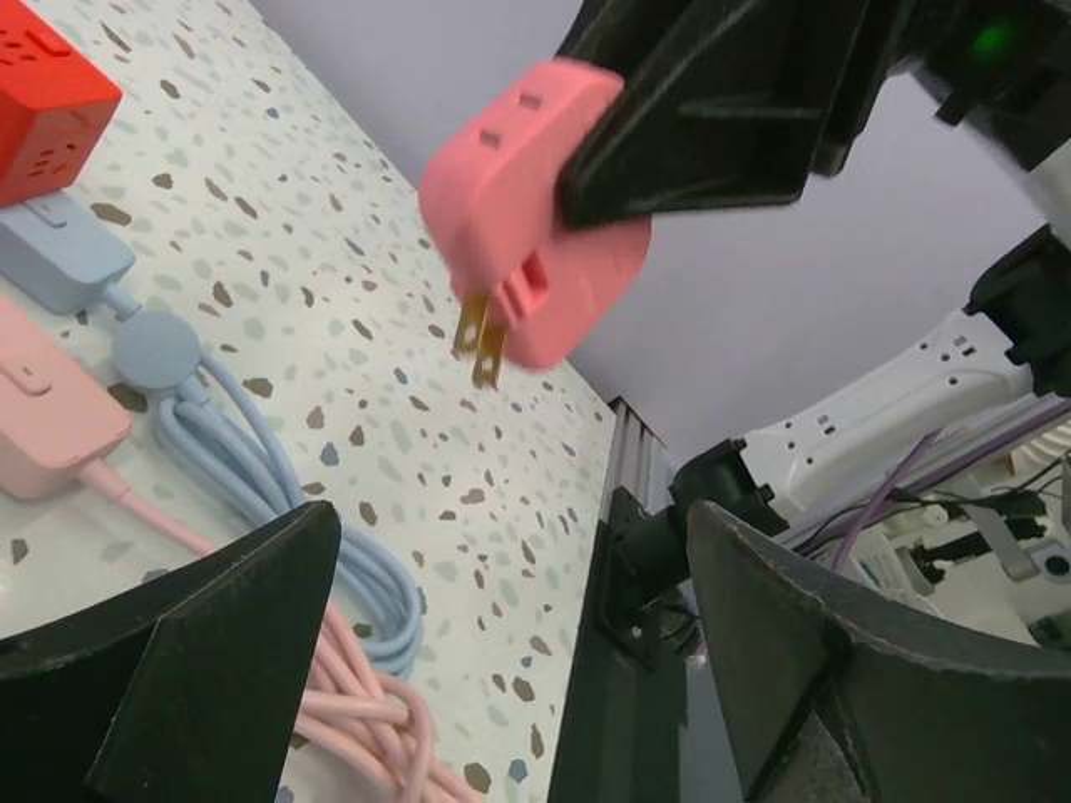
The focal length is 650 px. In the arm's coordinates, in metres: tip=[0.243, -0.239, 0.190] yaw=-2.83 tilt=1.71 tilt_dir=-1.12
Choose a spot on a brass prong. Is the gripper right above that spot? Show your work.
Brass prong: at (489, 355)
Going straight down, the gripper lands at: (141, 782)
Gap right in the picture ≈ -0.021 m, ignoring height (the point only appears right of the landing spot because of the viewpoint)
Gap up in the picture ≈ 0.030 m
Picture right, in the arm's axes = (cos(yaw), sin(yaw)) = (cos(-2.83), sin(-2.83)) = (-0.952, -0.307)
Picture up, in the arm's axes = (-sin(yaw), cos(yaw)) = (0.307, -0.952)
Move = gap right · picture right + gap up · picture up = -0.021 · (-0.952, -0.307) + 0.030 · (0.307, -0.952) = (0.029, -0.022) m
Target = tip + move = (0.243, -0.239) + (0.029, -0.022) = (0.272, -0.261) m
Distance to move = √(0.029² + (-0.022)²) = 0.036 m
Lined up (within 0.02 m)? 0.036 ≥ 0.02, so no
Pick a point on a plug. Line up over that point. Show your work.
Plug: at (532, 283)
Going straight down, the gripper lands at: (141, 782)
Gap right in the picture ≈ -0.022 m, ignoring height (the point only appears right of the landing spot because of the viewpoint)
Gap up in the picture ≈ 0.042 m
Picture right, in the arm's axes = (cos(yaw), sin(yaw)) = (cos(-2.83), sin(-2.83)) = (-0.952, -0.307)
Picture up, in the arm's axes = (-sin(yaw), cos(yaw)) = (0.307, -0.952)
Move = gap right · picture right + gap up · picture up = -0.022 · (-0.952, -0.307) + 0.042 · (0.307, -0.952) = (0.034, -0.033) m
Target = tip + move = (0.243, -0.239) + (0.034, -0.033) = (0.277, -0.272) m
Distance to move = √(0.034² + (-0.033)²) = 0.047 m
Lined up already (within 0.02 m)? 0.047 ≥ 0.02, so no
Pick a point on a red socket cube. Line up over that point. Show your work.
Red socket cube: at (57, 101)
Going straight down, the gripper lands at: (141, 782)
Gap right in the picture ≈ -0.168 m
Gap up in the picture ≈ 0.182 m
Picture right, in the arm's axes = (cos(yaw), sin(yaw)) = (cos(-2.83), sin(-2.83)) = (-0.952, -0.307)
Picture up, in the arm's axes = (-sin(yaw), cos(yaw)) = (0.307, -0.952)
Move = gap right · picture right + gap up · picture up = -0.168 · (-0.952, -0.307) + 0.182 · (0.307, -0.952) = (0.216, -0.122) m
Target = tip + move = (0.243, -0.239) + (0.216, -0.122) = (0.459, -0.361) m
Distance to move = √(0.216² + (-0.122)²) = 0.248 m
Lined up already (within 0.02 m)? 0.248 ≥ 0.02, so no
